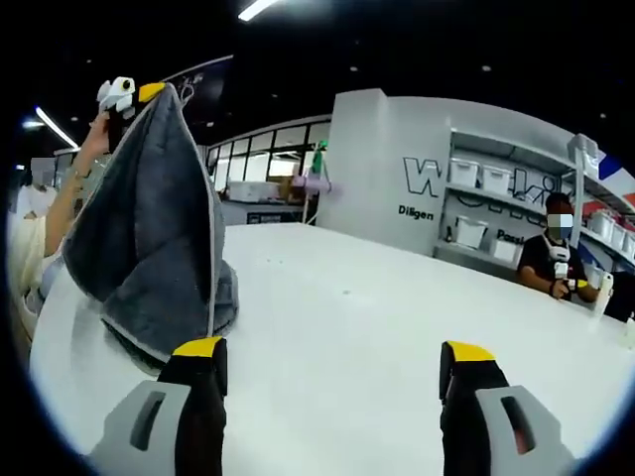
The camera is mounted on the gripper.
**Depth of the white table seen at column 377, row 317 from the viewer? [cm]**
33.1 centimetres

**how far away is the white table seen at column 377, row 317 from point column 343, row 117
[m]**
3.046 metres

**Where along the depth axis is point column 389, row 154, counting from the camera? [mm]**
2485 millimetres

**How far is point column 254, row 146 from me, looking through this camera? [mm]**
4904 millimetres

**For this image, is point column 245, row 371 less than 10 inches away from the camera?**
yep

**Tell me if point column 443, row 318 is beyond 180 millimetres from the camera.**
yep

